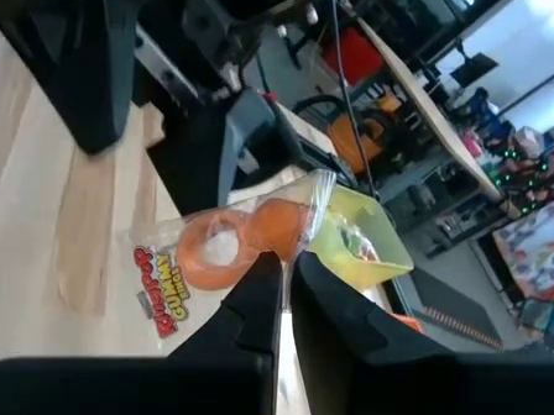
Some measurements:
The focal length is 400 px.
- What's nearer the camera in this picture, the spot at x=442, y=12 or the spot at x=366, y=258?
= spot at x=366, y=258
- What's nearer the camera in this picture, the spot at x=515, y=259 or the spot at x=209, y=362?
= spot at x=209, y=362
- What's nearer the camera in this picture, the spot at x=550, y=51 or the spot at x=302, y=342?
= spot at x=302, y=342
